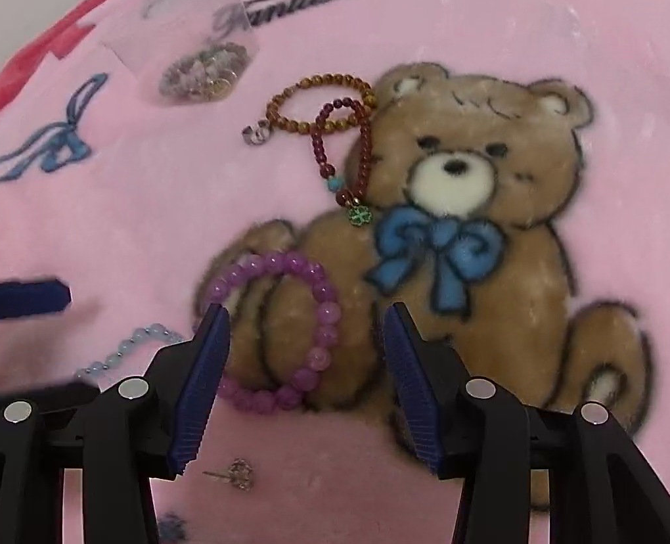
**Question:** Give a pixel on a pink teddy-bear blanket, and its distance along the optical axis in mm.
**Answer:** (636, 127), 163 mm

**Question:** please estimate depth for the point at (3, 102)
I need it in mm. No need to be exact. Tell me briefly.
**Answer:** The estimated depth of the point at (3, 102) from the camera is 411 mm.

